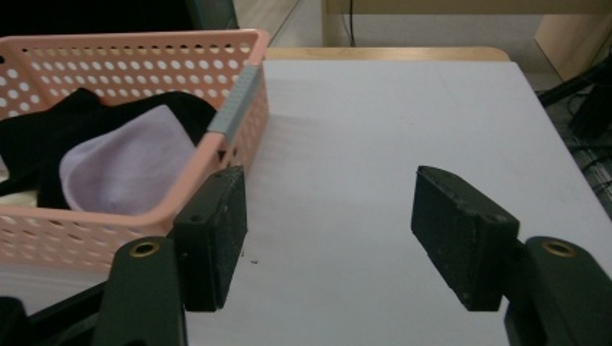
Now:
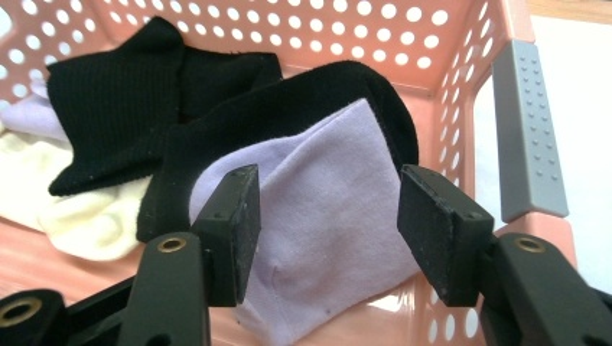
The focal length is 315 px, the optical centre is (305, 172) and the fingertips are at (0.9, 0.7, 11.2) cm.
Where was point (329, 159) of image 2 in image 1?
[142, 138]
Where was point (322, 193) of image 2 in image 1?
[140, 157]
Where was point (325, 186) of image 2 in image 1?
[142, 153]
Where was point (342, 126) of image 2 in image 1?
[148, 119]
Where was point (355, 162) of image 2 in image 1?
[161, 138]
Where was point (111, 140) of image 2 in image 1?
[33, 162]
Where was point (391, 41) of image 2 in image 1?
[214, 82]
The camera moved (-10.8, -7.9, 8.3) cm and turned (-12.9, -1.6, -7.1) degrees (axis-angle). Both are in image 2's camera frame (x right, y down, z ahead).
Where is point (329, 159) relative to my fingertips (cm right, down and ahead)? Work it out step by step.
In image 1: (142, 138)
Lens distortion: small
With the camera's turn undone = (142, 138) rotated by (12.9, 1.6, 7.1) degrees = (154, 44)
Parallax in x = 154 − 329 = -175 px
Pixels from centre = 154 − 305 = -151 px
Depth = (focal length × move right − pixels from centre × move ahead) / parallax = (315 × (-10.8) − (-151) × 8.3) / (-175) = (-3402 − (-1253.3)) / (-175) = -2148.7 / (-175) = 12.3 cm
Right of the camera = (x − centre x) × depth / focal length = (329 − 305) × 12.3 / 315 = 0.9 cm
Down from the camera = (y − centre y) × depth / focal length = (159 − 172) × 12.3 / 315 = -0.5 cm
Offset = (right, down, depth) − fingertips = (0.9, -0.5, 12.3) − (0.9, 0.7, 11.2) = (0.0, -1.2, 1.1) cm
If I closed now, would that point be between the fingertips? maybe
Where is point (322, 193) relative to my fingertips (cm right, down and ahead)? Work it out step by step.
In image 1: (140, 157)
Lens distortion: small
With the camera's turn undone = (140, 157) rotated by (12.9, 1.6, 7.1) degrees = (152, 64)
Parallax in x = 152 − 322 = -170 px
Pixels from centre = 152 − 305 = -153 px
Depth = (focal length × move right − pixels from centre × move ahead) / parallax = (315 × (-10.8) − (-153) × 8.3) / (-170) = (-3402 − (-1269.9)) / (-170) = -2132.1 / (-170) = 12.5 cm
Right of the camera = (x − centre x) × depth / focal length = (322 − 305) × 12.5 / 315 = 0.7 cm
Down from the camera = (y − centre y) × depth / focal length = (193 − 172) × 12.5 / 315 = 0.8 cm
Offset = (right, down, depth) − fingertips = (0.7, 0.8, 12.5) − (0.9, 0.7, 11.2) = (-0.2, 0.1, 1.3) cm
If I closed now, would that point be between the fingertips? maybe
